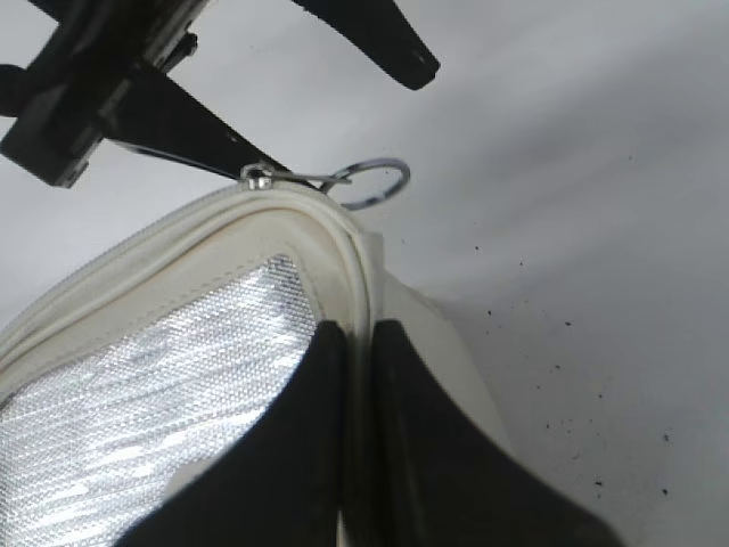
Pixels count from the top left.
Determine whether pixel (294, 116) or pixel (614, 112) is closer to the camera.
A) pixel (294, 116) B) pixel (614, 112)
B)

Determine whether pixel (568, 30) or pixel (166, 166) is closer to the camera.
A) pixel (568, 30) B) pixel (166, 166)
A)

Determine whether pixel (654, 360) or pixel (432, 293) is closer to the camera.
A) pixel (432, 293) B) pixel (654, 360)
B)

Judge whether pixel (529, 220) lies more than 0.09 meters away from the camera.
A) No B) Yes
B)

